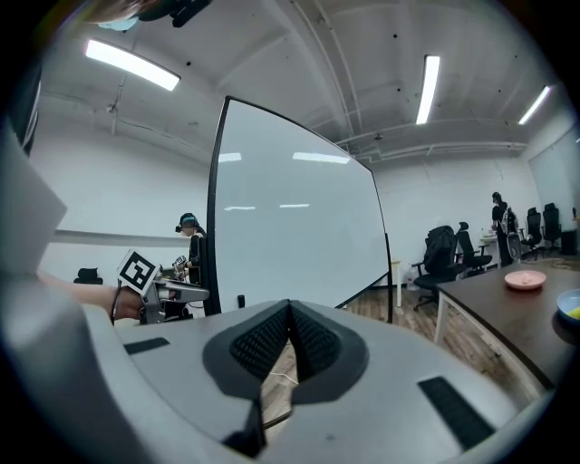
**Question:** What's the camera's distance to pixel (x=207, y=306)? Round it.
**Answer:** 0.3 m

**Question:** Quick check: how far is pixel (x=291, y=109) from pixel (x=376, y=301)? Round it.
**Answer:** 3.8 m

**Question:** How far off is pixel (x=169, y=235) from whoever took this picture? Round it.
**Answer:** 1.8 m

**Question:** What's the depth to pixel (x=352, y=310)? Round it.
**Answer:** 2.0 m

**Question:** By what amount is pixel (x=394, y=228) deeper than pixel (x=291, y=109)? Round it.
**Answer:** 0.6 m

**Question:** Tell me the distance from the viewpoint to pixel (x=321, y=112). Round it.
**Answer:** 2.1 m

